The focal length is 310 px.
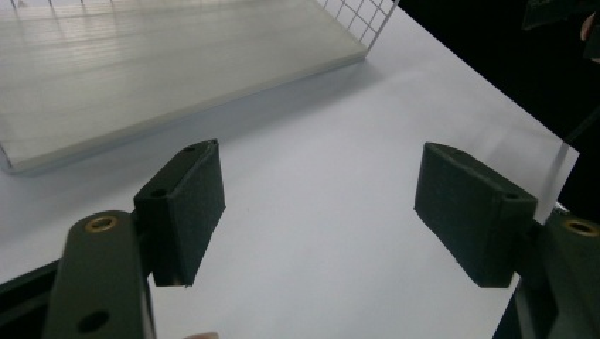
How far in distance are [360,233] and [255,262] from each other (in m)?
0.096

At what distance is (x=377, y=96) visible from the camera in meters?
0.393

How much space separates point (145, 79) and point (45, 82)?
6.8 centimetres

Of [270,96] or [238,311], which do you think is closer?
[238,311]

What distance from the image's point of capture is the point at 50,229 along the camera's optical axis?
189 mm

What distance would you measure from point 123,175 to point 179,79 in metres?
0.103

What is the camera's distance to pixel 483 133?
433 mm

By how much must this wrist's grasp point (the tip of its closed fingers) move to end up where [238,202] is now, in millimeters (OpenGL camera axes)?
(-54, -31, -136)

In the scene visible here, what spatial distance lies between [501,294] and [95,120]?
374 millimetres

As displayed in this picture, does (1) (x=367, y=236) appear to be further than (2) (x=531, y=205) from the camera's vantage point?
Yes

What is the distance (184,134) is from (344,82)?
0.214 meters

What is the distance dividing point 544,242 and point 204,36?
0.336 meters

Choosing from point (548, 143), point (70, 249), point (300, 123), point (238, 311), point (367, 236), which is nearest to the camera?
point (70, 249)

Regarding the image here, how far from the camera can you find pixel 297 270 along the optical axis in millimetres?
229

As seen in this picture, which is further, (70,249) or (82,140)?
(82,140)

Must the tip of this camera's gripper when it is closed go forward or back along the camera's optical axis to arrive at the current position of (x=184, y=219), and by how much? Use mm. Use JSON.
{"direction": "back", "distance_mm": 27}

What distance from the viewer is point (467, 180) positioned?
0.286 ft

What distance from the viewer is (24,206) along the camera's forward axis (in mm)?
192

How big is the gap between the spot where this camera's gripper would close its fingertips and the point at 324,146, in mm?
206

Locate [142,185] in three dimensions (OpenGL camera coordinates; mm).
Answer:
(-115, -12, -223)

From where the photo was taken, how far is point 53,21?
0.264 m

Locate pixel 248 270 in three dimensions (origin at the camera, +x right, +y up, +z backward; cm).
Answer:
(-3.7, -7.1, -21.7)

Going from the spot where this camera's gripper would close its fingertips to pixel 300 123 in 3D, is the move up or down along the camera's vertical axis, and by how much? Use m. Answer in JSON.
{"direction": "up", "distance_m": 0.043}

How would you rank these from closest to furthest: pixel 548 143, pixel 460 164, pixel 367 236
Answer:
pixel 460 164
pixel 367 236
pixel 548 143

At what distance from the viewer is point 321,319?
0.214 meters

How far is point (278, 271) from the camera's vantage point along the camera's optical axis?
0.223 metres

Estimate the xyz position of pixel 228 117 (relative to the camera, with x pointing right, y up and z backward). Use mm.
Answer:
(-67, 49, -289)
